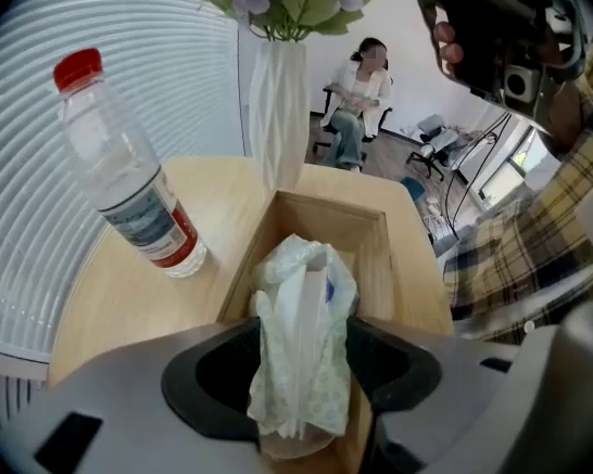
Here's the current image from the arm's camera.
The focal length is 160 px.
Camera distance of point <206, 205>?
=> 27.3 cm.
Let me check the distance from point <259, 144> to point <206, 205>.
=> 15.8 cm.
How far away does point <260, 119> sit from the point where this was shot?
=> 15.5 cm.
